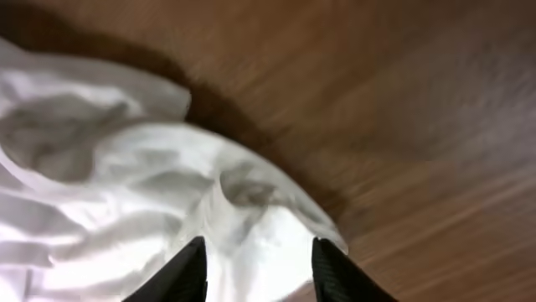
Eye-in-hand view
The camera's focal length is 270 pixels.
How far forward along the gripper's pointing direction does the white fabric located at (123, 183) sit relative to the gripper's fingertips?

0.048m from the fingertips.

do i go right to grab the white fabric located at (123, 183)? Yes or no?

No

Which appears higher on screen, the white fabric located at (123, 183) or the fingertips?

In the image, the white fabric located at (123, 183) appears higher than the fingertips.

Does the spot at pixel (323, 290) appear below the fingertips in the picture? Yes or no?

Yes.

